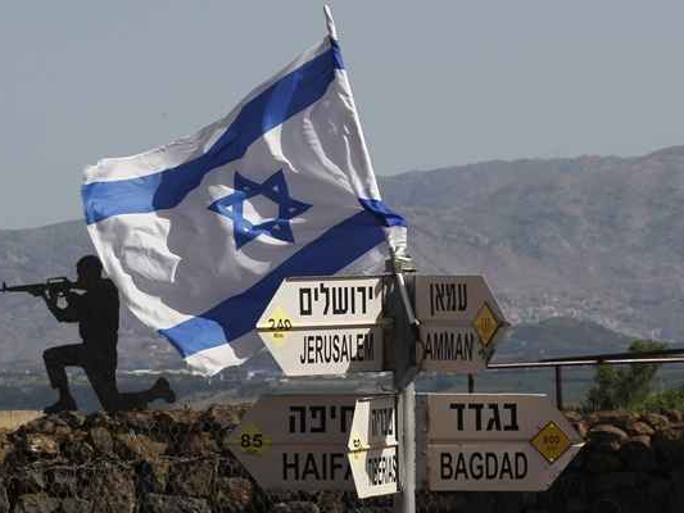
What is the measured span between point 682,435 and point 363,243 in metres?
3.50

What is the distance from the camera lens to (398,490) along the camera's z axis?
11161mm

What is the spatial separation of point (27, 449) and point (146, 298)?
62.5 inches

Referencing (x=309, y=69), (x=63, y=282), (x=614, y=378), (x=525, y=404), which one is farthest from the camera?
(x=614, y=378)

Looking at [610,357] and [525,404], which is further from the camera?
[610,357]

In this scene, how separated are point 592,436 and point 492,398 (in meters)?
7.54

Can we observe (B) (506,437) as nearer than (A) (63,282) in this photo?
Yes

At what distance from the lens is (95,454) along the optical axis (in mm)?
19119

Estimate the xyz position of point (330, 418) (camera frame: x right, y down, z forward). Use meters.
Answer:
(-0.06, 0.80, 11.19)

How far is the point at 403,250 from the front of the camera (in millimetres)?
12738

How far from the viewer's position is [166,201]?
19.2 m

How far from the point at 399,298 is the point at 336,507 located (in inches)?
323

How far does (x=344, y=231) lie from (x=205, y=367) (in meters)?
1.47

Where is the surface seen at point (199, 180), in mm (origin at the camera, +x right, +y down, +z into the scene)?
(-1192, -639, 19103)

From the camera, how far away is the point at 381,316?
1129cm

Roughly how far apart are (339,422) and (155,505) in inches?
320

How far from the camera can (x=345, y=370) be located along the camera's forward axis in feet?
36.5

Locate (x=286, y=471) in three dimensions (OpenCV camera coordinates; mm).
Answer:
(-274, 1067, 11319)

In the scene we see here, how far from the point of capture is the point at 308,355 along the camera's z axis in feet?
36.8

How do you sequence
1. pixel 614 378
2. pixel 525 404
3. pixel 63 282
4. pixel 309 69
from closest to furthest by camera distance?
pixel 525 404
pixel 309 69
pixel 63 282
pixel 614 378

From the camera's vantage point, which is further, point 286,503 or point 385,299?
point 286,503

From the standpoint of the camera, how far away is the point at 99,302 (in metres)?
22.4

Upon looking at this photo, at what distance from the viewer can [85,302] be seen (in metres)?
22.4
